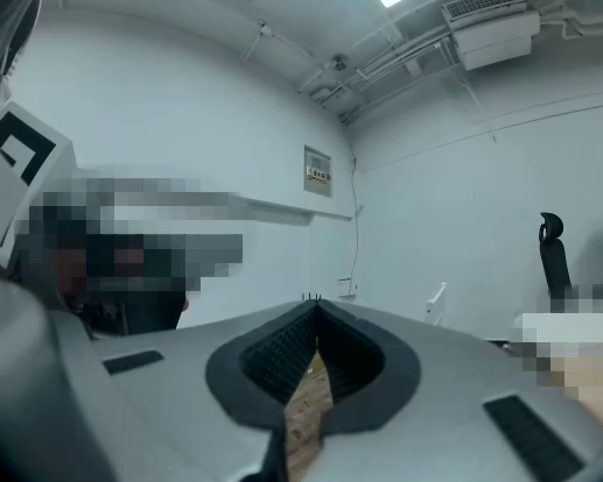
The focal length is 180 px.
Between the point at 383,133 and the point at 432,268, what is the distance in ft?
5.434

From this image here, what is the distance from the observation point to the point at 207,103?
102.4 cm

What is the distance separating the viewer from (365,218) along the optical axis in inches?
80.31

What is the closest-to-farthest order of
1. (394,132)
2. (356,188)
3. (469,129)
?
(469,129) < (394,132) < (356,188)

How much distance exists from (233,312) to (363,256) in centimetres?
152.3

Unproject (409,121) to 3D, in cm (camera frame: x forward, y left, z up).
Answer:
(148.1, -121.1, 132.4)

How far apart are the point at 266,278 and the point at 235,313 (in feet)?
1.226

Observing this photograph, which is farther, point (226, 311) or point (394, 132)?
point (394, 132)

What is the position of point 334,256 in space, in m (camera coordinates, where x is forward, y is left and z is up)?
(1.920, -0.356, -0.178)

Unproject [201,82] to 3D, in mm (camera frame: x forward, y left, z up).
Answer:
(962, 829, 1206)

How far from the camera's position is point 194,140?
1.008 meters

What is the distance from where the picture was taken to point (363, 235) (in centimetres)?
207.0

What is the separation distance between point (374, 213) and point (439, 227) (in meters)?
0.736

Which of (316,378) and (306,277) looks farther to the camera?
(306,277)

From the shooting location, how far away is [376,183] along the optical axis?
1903 millimetres

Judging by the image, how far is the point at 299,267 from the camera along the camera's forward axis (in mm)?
1697

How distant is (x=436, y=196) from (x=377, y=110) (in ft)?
4.567

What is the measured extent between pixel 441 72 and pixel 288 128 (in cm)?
185.4

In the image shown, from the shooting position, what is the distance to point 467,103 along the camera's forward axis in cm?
96.3

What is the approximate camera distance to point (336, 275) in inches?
75.92

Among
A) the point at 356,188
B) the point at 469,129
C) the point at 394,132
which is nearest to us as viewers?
the point at 469,129

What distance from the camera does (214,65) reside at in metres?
0.995

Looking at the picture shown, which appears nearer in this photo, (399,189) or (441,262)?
(441,262)
